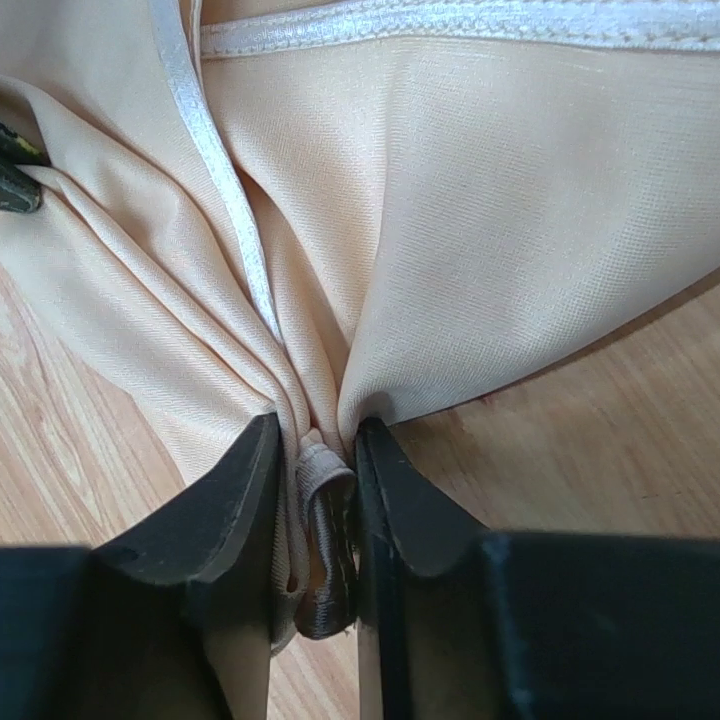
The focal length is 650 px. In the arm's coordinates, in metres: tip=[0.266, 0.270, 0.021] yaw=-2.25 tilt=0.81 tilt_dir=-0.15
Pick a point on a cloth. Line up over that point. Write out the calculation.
Cloth: pixel (383, 191)
Going straight down, the gripper lands at: (332, 420)
Gap right in the picture ≈ 0.014 m
Gap up in the picture ≈ 0.054 m
Picture right, in the arm's axes = (cos(yaw), sin(yaw)) = (cos(-2.25), sin(-2.25)) = (-0.628, -0.778)
Picture up, in the arm's axes = (-sin(yaw), cos(yaw)) = (0.778, -0.628)
Move = gap right × picture right + gap up × picture up = 0.014 × (-0.628, -0.778) + 0.054 × (0.778, -0.628) = (0.033, -0.045) m
New position = tip + move = (0.266, 0.270) + (0.033, -0.045) = (0.299, 0.225) m
Length of the move = √(0.033² + (-0.045)²) = 0.056 m
Lined up to begin with (within 0.02 m)? 0.056 ≥ 0.02, so no
